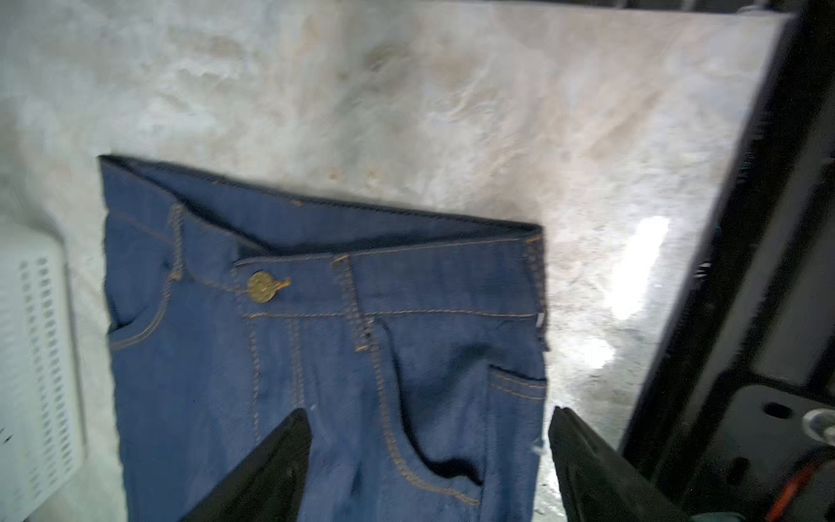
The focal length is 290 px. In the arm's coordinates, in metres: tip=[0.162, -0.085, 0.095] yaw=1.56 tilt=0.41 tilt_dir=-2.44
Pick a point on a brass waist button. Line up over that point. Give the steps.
Brass waist button: at (262, 286)
Going straight down, the gripper lands at: (462, 327)
Error right in the image ~ -0.141 m
Error up in the image ~ 0.015 m
Image right, in the arm's axes = (cos(yaw), sin(yaw)) = (cos(1.56), sin(1.56)) = (0.011, 1.000)
Image up, in the arm's axes = (-sin(yaw), cos(yaw)) = (-1.000, 0.011)
Move = error right * image right + error up * image up = -0.141 * (0.011, 1.000) + 0.015 * (-1.000, 0.011) = (-0.017, -0.141) m
Target = tip + move = (0.162, -0.085) + (-0.017, -0.141) = (0.145, -0.226) m
Length of the move = sqrt((-0.017)**2 + (-0.141)**2) = 0.142 m
Already lined up (within 0.02 m)? 0.142 >= 0.02, so no
